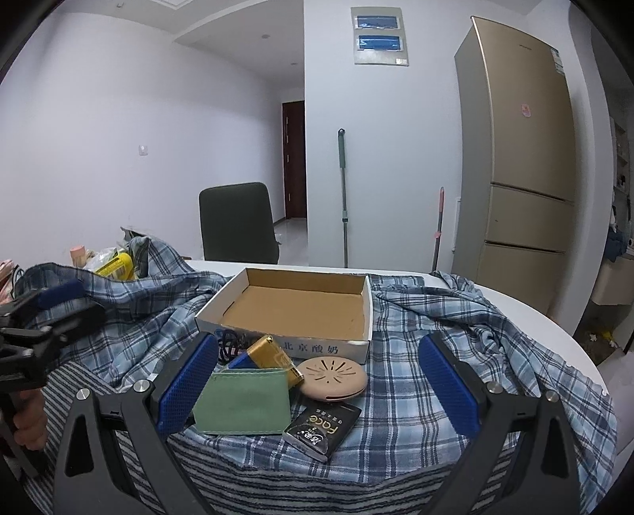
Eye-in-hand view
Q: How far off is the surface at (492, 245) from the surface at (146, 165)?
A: 232.4cm.
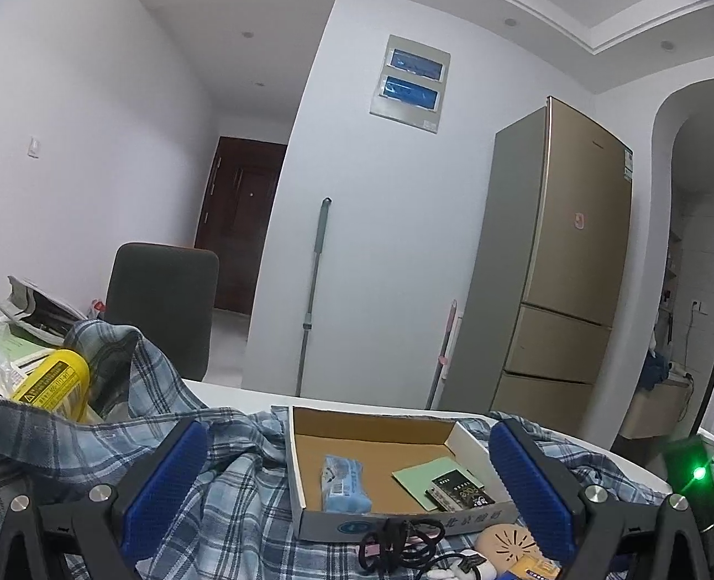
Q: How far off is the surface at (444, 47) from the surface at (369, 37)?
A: 39.0cm.
